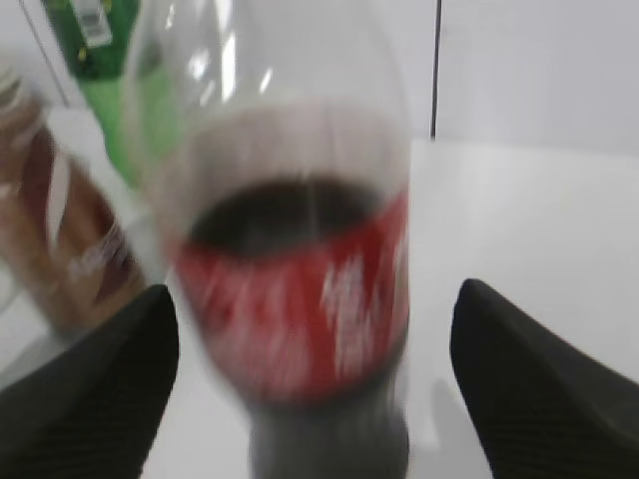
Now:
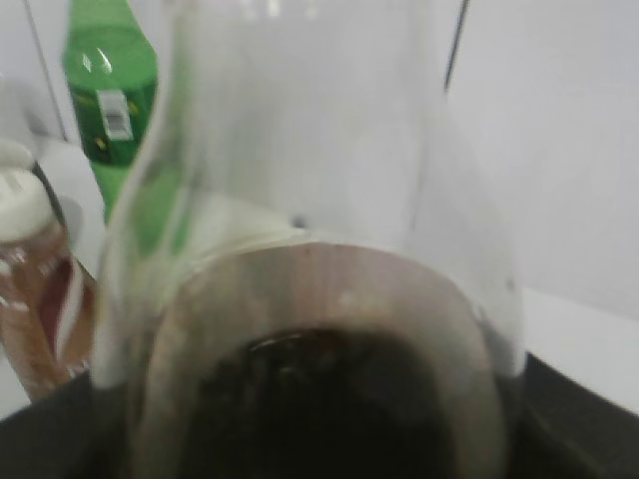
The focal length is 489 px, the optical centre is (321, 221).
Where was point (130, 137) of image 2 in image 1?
[111, 40]
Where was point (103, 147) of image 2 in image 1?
[85, 57]
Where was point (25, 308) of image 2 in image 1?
[6, 191]
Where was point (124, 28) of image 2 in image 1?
out of view
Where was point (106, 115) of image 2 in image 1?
[81, 18]
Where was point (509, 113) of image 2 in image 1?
out of view
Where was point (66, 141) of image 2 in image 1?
[68, 105]
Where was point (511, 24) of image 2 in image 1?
out of view
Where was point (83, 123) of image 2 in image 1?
[61, 34]
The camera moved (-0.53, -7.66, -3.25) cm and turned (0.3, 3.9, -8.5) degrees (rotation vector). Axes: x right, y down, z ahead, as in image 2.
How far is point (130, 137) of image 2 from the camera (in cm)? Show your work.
In image 1: (111, 40)
Lens distortion: small
Without the rotation = (111, 40) rotated by (-0.3, -3.9, 8.5) degrees = (101, 5)
Shift in y = 5 - 137 = -132 px
Pixels from centre = 5 - 221 = -216 px
Depth = (focal length · move down - pixels from centre · move ahead) / shift = (489 · (-7.66) - (-216) · (-3.25)) / (-132) = (-3745.74 - 702) / (-132) = -4447.74 / (-132) = 33.7 cm
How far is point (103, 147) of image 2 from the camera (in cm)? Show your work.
In image 1: (85, 57)
Lens distortion: small
Without the rotation = (85, 57) rotated by (-0.3, -3.9, 8.5) degrees = (71, 18)
Shift in y = 18 - 147 = -129 px
Pixels from centre = 18 - 221 = -203 px
Depth = (focal length · move down - pixels from centre · move ahead) / shift = (489 · (-7.66) - (-203) · (-3.25)) / (-129) = (-3745.74 - 659.75) / (-129) = -4405.49 / (-129) = 34.2 cm
